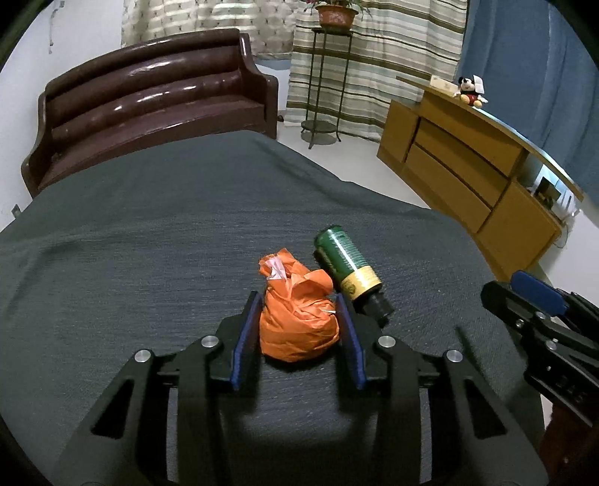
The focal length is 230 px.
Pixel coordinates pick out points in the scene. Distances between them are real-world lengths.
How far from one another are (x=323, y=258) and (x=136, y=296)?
0.138m

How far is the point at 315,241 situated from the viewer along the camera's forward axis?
0.535 ft

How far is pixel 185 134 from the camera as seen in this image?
1.208 metres

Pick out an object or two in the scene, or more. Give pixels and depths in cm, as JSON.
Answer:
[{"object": "plant stand", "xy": [319, 126], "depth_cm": 163.8}, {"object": "dark grey tablecloth", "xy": [149, 243], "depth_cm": 16.4}, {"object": "brown sofa", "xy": [149, 108], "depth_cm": 122.5}, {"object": "gold label", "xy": [361, 283], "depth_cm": 13.5}, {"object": "wooden cabinet", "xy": [467, 175], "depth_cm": 92.8}, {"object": "crumpled orange plastic bag", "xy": [297, 318], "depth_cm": 9.8}]

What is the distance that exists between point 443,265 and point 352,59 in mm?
1968

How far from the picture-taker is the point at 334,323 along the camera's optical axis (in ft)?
0.334

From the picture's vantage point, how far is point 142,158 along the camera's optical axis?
302 mm

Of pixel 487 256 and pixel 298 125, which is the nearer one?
pixel 487 256

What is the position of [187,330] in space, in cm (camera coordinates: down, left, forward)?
(5.4, 7.0, 12.3)

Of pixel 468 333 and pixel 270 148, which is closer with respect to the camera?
pixel 468 333

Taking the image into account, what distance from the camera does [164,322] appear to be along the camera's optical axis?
124 millimetres

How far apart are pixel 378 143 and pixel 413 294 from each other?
6.645 ft

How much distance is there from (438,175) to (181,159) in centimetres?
130.3

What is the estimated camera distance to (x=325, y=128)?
1638 mm

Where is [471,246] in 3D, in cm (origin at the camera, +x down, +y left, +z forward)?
(0.4, -18.1, 19.9)

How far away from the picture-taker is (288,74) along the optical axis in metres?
1.703

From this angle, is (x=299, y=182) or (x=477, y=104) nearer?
(x=299, y=182)

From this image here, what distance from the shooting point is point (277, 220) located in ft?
0.635
